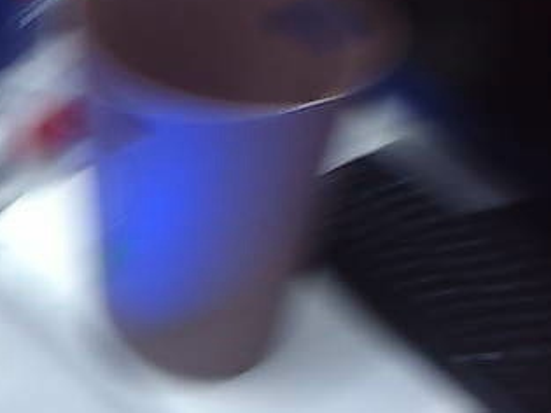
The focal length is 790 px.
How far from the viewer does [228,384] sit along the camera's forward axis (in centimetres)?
61.2

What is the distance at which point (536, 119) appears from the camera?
61.9cm

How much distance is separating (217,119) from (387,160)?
0.41 meters

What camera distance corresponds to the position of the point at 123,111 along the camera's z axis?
0.43 meters

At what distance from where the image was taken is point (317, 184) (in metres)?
0.51

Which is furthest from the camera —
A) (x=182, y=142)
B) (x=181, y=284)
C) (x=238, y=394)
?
(x=238, y=394)

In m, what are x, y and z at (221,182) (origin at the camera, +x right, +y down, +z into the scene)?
(-0.032, -0.014, 0.461)

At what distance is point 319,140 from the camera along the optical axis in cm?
47.3

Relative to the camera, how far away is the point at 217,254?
0.51m

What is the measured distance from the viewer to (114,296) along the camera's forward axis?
0.55 m

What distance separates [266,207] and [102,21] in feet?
0.57

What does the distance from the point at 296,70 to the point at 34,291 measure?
0.937 feet

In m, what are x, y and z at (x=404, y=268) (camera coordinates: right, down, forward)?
(0.110, 0.053, 0.689)

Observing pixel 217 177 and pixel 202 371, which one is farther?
pixel 202 371

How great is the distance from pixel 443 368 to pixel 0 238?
39.6 centimetres

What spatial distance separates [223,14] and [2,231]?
28.9 cm

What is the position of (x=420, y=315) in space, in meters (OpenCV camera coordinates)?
(0.117, 0.089, 0.653)

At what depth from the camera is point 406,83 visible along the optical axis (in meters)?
0.69

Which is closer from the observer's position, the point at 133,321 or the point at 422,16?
the point at 133,321

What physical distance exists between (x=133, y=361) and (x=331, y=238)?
0.22 meters

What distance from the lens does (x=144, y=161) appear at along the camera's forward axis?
0.45 meters

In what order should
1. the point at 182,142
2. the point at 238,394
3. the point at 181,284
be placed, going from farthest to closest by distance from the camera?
the point at 238,394 > the point at 181,284 > the point at 182,142

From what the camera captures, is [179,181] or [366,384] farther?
[366,384]
